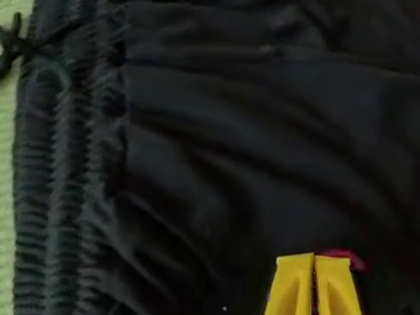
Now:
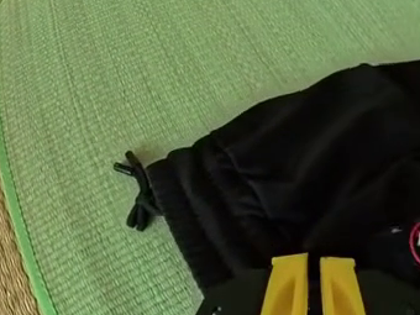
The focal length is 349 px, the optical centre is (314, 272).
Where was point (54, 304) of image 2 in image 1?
out of view
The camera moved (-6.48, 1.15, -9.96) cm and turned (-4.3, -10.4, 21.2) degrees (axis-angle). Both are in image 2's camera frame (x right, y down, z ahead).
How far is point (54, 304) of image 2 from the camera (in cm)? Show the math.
Match in image 1: out of view, so can't triangulate
Depth ≈ 26.1 cm
